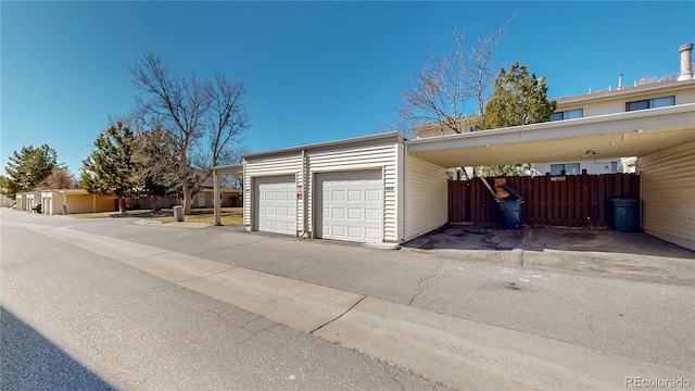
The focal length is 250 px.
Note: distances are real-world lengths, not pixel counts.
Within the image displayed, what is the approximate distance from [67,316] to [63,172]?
4981 cm

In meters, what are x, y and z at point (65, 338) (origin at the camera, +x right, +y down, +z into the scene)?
(-3.22, 1.63, 2.91)

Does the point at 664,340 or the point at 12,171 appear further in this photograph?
the point at 12,171

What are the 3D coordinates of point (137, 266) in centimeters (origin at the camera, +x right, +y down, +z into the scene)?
(-491, 166, 595)

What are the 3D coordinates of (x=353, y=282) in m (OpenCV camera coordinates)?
(0.11, 1.58, 4.61)

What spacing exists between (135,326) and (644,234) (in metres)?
13.5

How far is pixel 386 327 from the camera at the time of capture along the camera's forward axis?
3043 mm

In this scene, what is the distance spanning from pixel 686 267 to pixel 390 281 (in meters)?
5.70

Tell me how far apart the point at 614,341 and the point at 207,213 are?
26.4 meters

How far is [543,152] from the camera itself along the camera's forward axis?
828 cm

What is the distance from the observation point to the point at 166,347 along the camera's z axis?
107 inches

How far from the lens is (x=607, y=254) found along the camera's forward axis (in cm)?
599

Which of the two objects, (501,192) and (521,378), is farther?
(501,192)

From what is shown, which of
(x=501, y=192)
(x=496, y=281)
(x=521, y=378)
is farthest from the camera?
(x=501, y=192)

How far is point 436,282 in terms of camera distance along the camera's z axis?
4473 millimetres

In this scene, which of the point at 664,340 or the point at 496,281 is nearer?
the point at 664,340

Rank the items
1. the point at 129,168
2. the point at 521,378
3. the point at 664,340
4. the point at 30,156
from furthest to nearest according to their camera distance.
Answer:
the point at 30,156 > the point at 129,168 > the point at 664,340 > the point at 521,378

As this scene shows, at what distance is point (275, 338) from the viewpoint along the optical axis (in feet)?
9.38

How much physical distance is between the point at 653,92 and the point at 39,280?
997 inches

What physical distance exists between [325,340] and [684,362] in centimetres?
332

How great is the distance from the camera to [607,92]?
1523cm

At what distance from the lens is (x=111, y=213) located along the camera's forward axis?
26.0 meters

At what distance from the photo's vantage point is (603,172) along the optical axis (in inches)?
603
